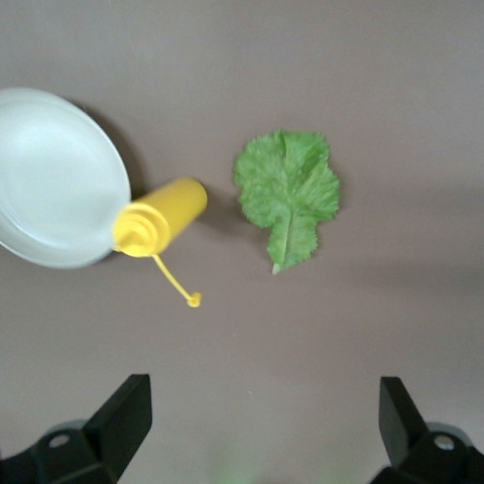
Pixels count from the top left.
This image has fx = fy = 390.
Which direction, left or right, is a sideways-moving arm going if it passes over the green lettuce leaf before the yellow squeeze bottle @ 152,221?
Left.
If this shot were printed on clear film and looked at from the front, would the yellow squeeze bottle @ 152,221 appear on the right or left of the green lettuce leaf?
Left.
